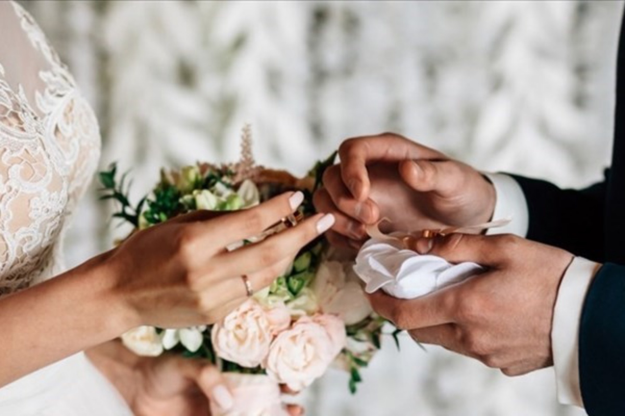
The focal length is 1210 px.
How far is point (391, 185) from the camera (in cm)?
96.6
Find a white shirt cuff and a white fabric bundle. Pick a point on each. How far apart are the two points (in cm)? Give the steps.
White shirt cuff: pixel (570, 329), depth ≈ 80.7 cm
White fabric bundle: pixel (406, 269), depth ≈ 83.5 cm
Gap in the image plane ≈ 11.4 cm
Depth gap = 83.5 - 80.7 = 2.8 cm
Straight-line distance = √(gap in the image plane² + depth gap²) = √(11.4² + 2.8²) = 11.7 cm
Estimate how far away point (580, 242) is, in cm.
103.3
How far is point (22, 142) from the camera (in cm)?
81.8
